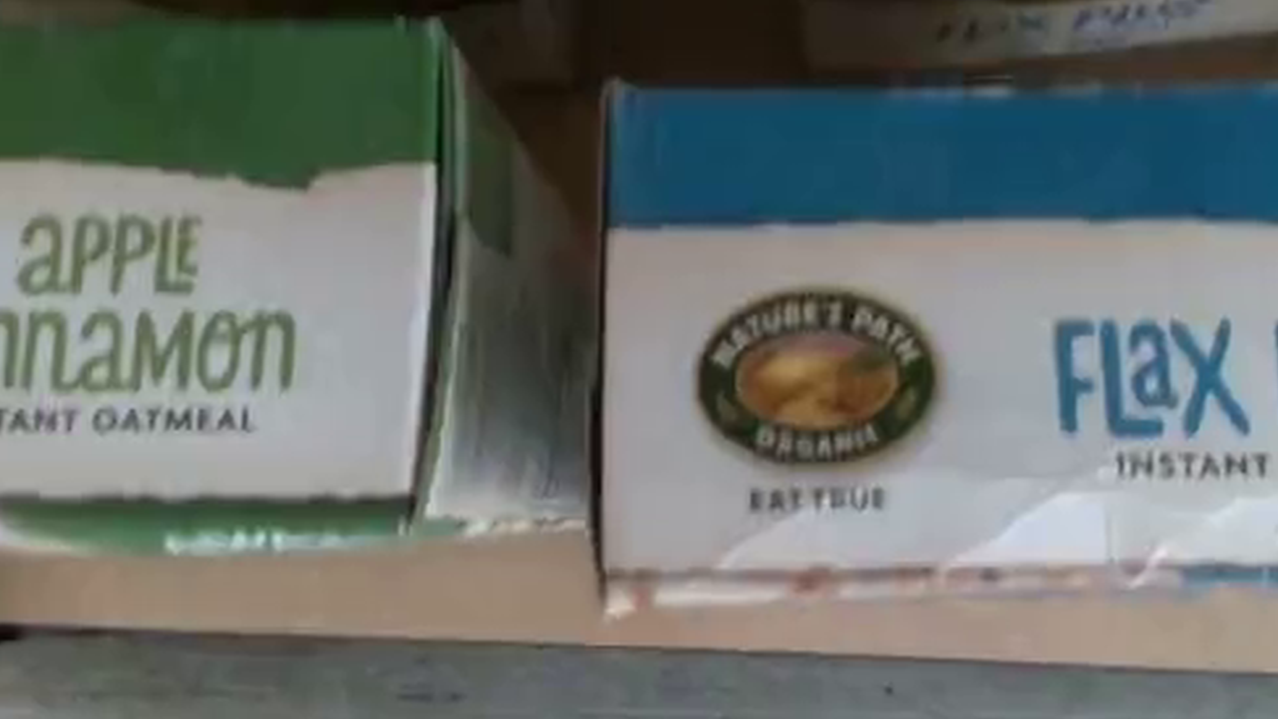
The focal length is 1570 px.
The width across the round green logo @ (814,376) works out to 2.9 centimetres.
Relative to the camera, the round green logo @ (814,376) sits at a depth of 19.4 centimetres.
